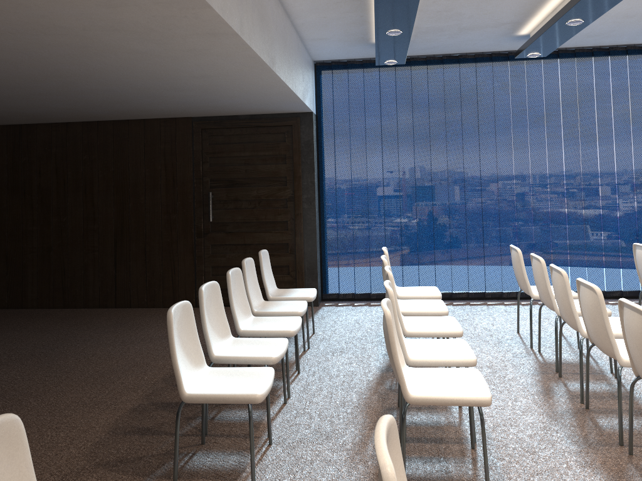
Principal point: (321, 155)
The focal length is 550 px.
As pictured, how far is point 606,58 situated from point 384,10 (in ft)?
13.0

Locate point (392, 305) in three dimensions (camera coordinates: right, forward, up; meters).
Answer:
(0.44, 3.40, -0.93)

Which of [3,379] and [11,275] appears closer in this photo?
[3,379]

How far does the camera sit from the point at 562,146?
6915 millimetres

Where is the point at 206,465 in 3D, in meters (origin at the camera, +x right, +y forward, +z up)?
(-0.64, 3.08, -1.74)

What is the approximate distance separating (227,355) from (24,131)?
5374mm

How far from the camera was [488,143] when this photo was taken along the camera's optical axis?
6981 millimetres

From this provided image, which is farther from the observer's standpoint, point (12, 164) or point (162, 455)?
point (12, 164)

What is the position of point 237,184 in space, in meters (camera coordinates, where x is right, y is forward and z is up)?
(-1.08, 7.11, -0.37)

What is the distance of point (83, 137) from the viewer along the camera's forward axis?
729 centimetres

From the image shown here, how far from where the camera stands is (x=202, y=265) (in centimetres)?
705

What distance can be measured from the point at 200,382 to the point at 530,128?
5.31m

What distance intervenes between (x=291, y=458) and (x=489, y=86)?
5232 millimetres

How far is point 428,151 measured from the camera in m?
7.06

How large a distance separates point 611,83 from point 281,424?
18.8ft

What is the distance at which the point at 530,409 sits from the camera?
3.69 meters

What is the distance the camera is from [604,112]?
6849 mm

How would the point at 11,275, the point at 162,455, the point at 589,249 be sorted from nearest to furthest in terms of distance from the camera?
the point at 162,455 < the point at 589,249 < the point at 11,275

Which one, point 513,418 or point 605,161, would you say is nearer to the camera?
point 513,418

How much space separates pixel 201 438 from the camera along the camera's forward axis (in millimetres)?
3328

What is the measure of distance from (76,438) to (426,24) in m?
4.63

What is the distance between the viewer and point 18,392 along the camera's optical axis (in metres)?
4.28

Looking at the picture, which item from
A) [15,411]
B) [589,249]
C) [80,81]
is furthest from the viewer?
[589,249]
